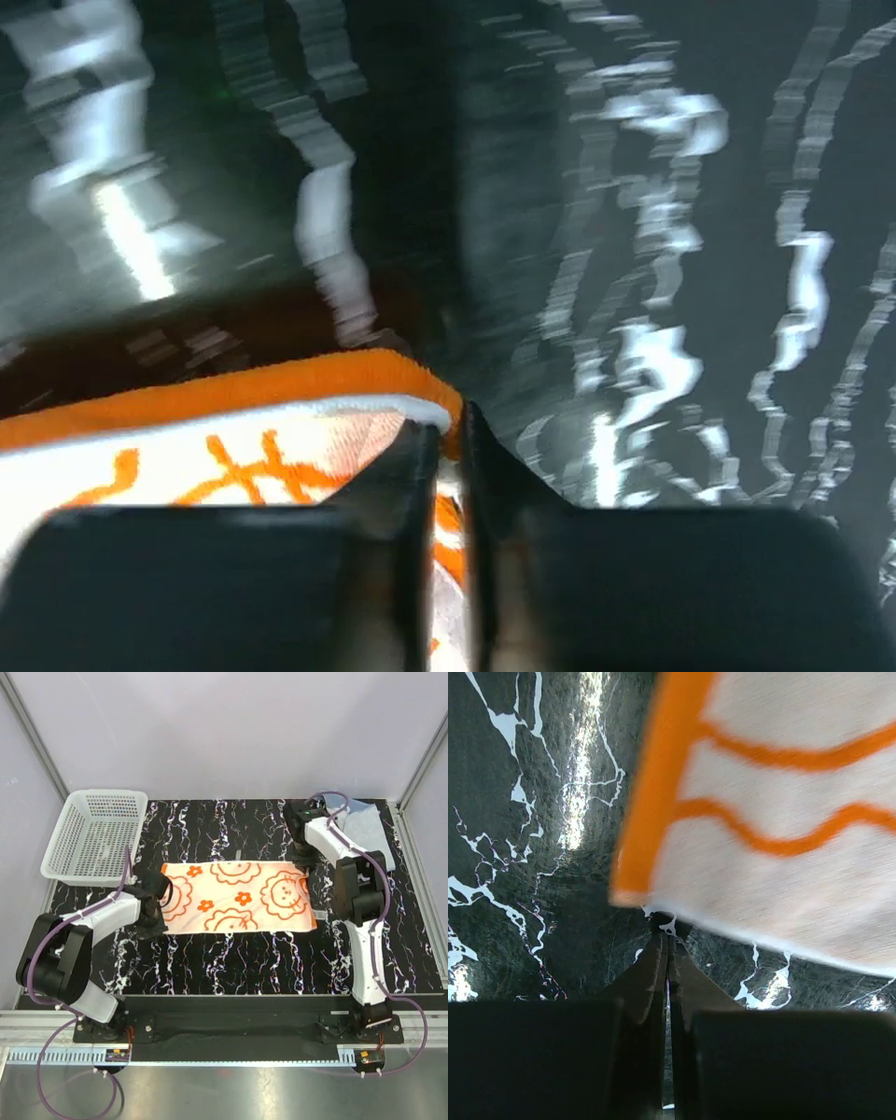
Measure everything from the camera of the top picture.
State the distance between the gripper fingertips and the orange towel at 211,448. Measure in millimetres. 61 mm
